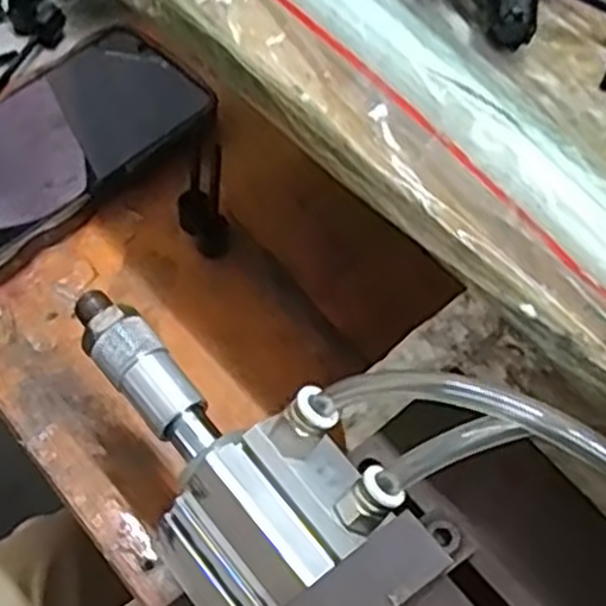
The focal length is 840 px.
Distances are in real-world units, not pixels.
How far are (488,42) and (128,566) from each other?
225mm

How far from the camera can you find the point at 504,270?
9.86 inches

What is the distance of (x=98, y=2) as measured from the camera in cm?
48.1

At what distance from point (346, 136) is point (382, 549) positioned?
0.415 ft

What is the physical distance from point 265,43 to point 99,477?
17.6 centimetres

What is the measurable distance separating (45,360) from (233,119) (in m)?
0.165

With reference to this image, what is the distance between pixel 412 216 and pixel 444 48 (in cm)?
5.3

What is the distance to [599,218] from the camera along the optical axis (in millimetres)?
243

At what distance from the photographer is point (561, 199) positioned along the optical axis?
0.814 ft

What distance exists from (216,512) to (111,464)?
10.2 cm

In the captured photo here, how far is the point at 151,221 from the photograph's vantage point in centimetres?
41.3

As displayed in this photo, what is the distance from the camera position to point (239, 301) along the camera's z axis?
40.1 centimetres

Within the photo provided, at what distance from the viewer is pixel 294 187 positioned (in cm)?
44.3

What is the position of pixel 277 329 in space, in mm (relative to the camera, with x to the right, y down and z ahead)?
(-13, 14, 397)

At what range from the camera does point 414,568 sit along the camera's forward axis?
226mm

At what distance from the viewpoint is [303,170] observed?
0.450 m

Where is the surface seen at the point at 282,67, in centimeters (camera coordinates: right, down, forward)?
(-0.8, -7.2, 28.7)

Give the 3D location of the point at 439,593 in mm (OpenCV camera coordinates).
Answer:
(48, 103, 290)
